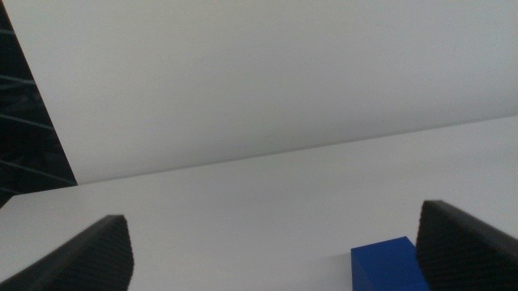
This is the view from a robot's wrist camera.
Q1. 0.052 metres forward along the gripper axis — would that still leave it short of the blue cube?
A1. Yes

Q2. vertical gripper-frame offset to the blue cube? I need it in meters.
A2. Down 0.116 metres

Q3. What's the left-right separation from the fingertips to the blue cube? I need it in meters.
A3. Right 0.091 metres

